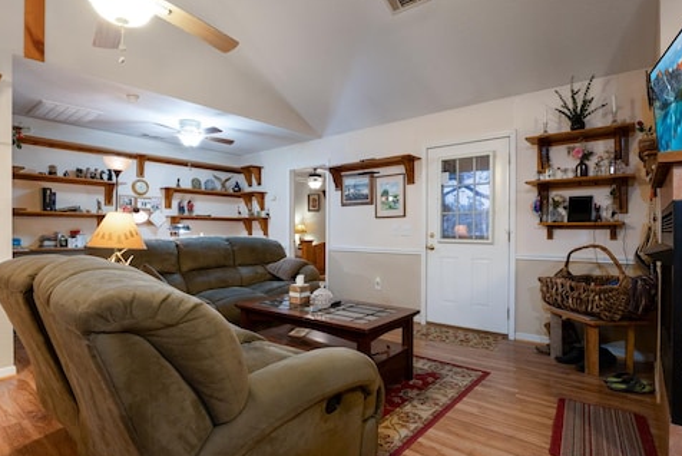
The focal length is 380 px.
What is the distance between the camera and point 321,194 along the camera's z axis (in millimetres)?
9151

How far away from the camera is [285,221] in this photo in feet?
19.4

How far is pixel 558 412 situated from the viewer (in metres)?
2.23

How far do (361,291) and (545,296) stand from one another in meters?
2.33

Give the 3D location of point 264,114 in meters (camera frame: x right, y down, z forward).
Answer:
(-0.92, -1.38, 4.61)

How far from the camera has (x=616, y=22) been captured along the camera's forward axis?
9.35ft

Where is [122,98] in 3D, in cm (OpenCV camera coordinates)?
(-215, -128, 377)

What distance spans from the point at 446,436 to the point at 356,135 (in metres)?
3.81

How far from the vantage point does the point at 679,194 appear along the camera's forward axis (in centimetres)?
150

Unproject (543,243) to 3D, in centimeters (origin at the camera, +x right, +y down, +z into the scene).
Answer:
(193, 14, 361)

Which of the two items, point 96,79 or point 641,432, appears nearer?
point 641,432

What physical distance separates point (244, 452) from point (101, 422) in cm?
45

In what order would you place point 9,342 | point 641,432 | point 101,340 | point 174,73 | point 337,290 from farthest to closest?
point 337,290
point 174,73
point 9,342
point 641,432
point 101,340

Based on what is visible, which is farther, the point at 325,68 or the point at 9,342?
the point at 325,68

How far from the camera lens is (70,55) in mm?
3150

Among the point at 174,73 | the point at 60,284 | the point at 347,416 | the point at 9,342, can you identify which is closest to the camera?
the point at 60,284

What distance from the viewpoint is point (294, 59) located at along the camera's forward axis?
4.11 metres

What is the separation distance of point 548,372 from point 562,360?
0.91ft

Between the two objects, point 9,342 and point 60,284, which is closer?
point 60,284

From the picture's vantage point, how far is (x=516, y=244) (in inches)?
148

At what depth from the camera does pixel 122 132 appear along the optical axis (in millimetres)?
4982

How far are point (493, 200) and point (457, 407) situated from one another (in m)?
2.27

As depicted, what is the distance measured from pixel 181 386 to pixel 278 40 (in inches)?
147
